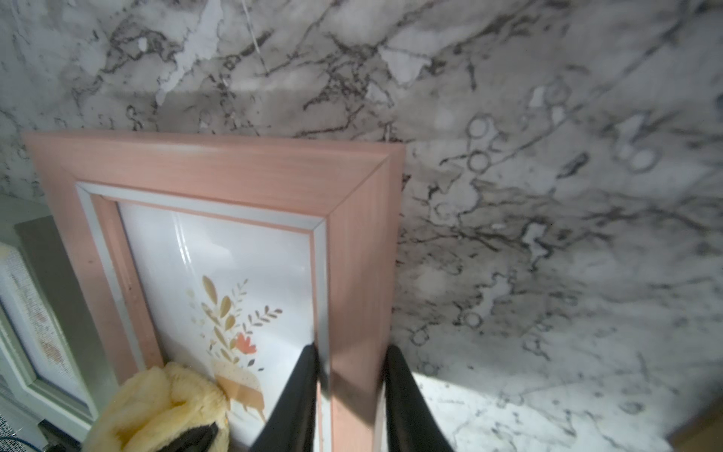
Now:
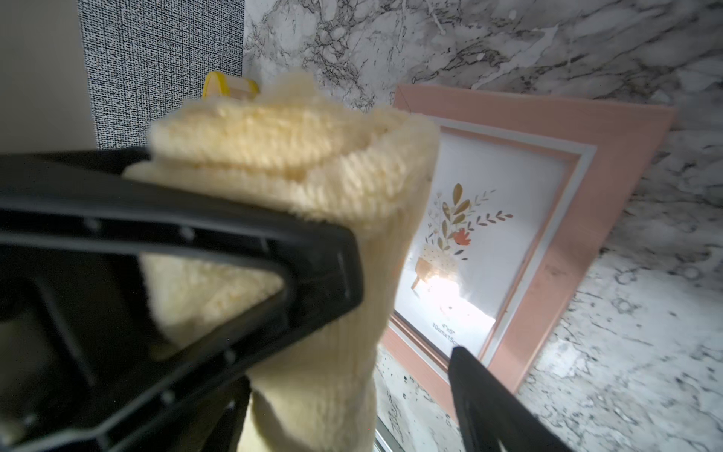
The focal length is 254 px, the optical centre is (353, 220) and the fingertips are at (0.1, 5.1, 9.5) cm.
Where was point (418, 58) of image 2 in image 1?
[61, 53]
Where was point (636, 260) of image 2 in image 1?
[422, 316]
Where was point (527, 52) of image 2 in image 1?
[199, 32]
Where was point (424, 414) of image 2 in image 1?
out of view
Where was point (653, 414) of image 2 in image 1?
out of view
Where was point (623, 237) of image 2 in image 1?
[402, 291]
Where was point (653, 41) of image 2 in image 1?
[339, 4]
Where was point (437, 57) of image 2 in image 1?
[86, 50]
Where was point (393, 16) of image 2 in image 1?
out of view
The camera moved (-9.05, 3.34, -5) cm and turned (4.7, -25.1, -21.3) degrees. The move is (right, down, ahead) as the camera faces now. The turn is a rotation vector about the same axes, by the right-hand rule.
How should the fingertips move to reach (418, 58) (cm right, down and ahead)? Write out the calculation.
In image 1: (61, 53)
Lens distortion: small
Corrected for the turn = (61, 53) rotated by (-4.7, 25.1, 21.3) degrees = (294, 67)
Parallax in x = 294 - 418 = -124 px
Pixels from centre = 294 - 353 = -59 px
Depth = (focal length × move right - pixels from centre × move ahead) / parallax = (254 × (-9.05) - (-59) × (-5)) / (-124) = (-2298.7 - 295) / (-124) = -2593.7 / (-124) = 20.9 cm
Right of the camera ≈ 5.4 cm
Down from the camera ≈ -12.5 cm
From the fingertips = (right, down, depth) - fingertips = (5.4, -12.5, 20.9) - (0.1, 5.1, 9.5) = (5.3, -17.6, 11.4) cm
Is that point where the fingertips would close? no
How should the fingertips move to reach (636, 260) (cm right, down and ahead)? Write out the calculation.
In image 1: (422, 316)
Lens distortion: small
Corrected for the turn = (422, 316) rotated by (-4.7, 25.1, 21.3) degrees = (510, 413)
Parallax in y = 413 - 260 = 153 px
Pixels from centre = 413 - 220 = 193 px
Depth = (focal length × move down - pixels from centre × move ahead) / parallax = (254 × 3.34 - 193 × (-5)) / 153 = (848.36 - (-965)) / 153 = 1813.36 / 153 = 11.9 cm
Right of the camera ≈ 13.3 cm
Down from the camera ≈ 1.7 cm
From the fingertips = (right, down, depth) - fingertips = (13.3, 1.7, 11.9) - (0.1, 5.1, 9.5) = (13.2, -3.4, 2.4) cm
Is that point where the fingertips would close? no
